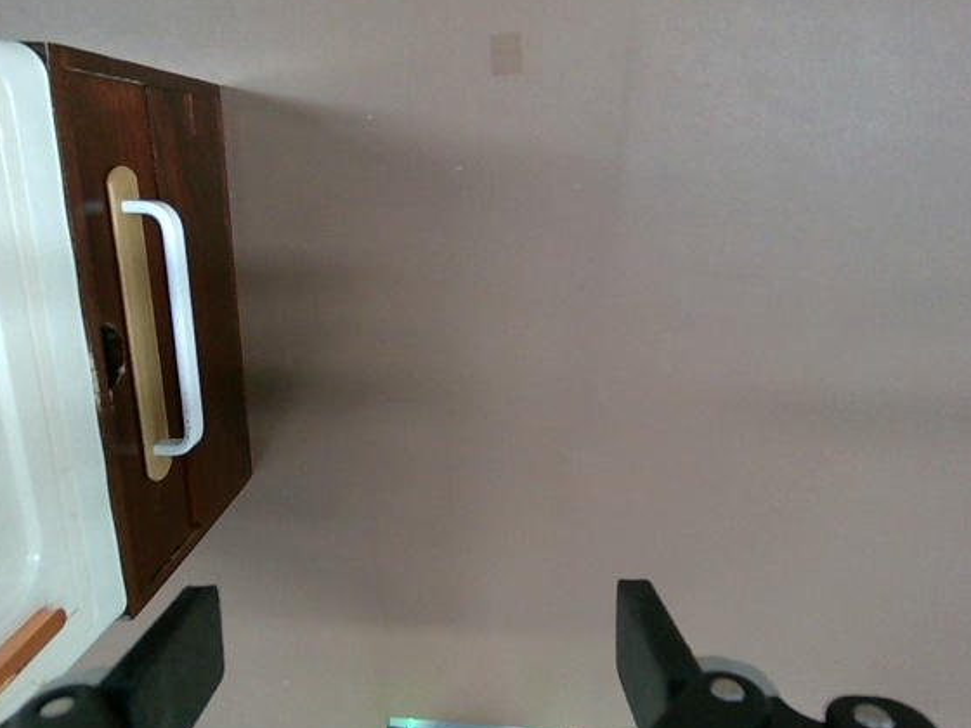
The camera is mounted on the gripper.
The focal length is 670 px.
(1) Where's the small reddish-brown strip @ (2,669) relative to the claw, left or right?
Solution: Left.
(2) i need the depth for the small reddish-brown strip @ (2,669)
No need to be exact.
Solution: About 0.32 metres.
(3) From the gripper's perspective, how far above or below its aim is the small reddish-brown strip @ (2,669)? No need to be exact.
Solution: 0.13 metres down.
